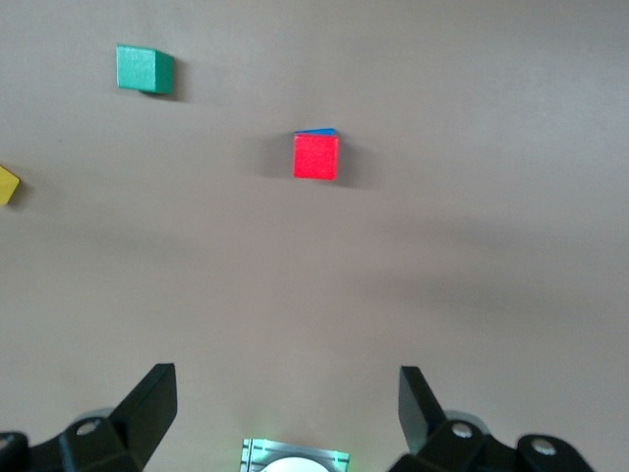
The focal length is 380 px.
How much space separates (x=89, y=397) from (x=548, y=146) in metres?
0.846

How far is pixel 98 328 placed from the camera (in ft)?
2.065

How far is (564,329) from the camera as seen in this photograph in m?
0.597

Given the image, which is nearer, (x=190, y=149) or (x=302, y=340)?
(x=190, y=149)

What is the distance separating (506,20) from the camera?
476 mm

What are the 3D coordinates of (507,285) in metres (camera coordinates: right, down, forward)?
(0.292, 0.074, 0.579)

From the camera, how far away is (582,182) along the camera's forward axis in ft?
1.739

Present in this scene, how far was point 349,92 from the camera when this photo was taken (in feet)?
1.669

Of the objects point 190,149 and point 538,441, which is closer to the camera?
point 538,441

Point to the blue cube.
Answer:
(315, 131)

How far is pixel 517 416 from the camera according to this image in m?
0.648

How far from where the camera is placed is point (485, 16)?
0.476 metres

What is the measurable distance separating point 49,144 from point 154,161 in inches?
6.08

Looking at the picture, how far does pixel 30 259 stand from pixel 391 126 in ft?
1.940

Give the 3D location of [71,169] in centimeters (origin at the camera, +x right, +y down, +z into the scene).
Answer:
(-36.0, -10.0, 55.3)

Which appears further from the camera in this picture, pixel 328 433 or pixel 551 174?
pixel 328 433

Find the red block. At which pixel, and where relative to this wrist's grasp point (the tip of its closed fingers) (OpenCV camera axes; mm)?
(315, 156), offset (10, -153, 275)

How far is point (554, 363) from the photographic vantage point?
2.017 ft

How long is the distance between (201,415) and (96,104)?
53.3 cm
